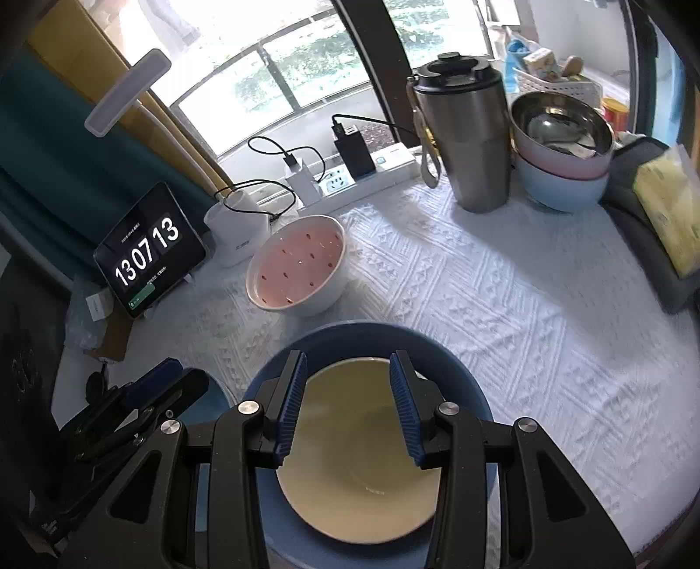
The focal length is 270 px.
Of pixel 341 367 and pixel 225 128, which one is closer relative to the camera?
pixel 341 367

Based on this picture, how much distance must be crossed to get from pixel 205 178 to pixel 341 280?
298mm

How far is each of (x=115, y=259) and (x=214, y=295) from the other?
268 millimetres

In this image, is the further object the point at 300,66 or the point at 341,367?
the point at 300,66

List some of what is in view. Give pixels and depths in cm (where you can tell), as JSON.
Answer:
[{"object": "yellow tissue pack", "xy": [669, 206]}, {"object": "cream-yellow bowl", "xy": [358, 473], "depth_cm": 16.8}, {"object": "deep blue dish", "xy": [372, 333], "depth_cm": 16.5}]

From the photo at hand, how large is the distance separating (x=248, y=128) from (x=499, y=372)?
209.2 cm

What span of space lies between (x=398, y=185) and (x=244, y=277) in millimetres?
257

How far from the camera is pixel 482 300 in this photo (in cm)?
22.1

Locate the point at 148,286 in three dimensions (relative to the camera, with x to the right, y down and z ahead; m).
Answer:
(-0.386, 0.001, 0.423)

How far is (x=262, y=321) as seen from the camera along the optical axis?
1.035 feet

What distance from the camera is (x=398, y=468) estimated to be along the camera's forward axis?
0.162m

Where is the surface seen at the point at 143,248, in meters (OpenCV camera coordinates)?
(-0.383, -0.070, 0.400)

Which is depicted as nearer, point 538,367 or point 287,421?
point 287,421

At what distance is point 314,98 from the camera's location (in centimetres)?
153.9

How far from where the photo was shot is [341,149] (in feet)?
1.049

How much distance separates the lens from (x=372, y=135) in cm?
145.3

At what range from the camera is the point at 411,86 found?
0.639ft

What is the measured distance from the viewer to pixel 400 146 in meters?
0.366
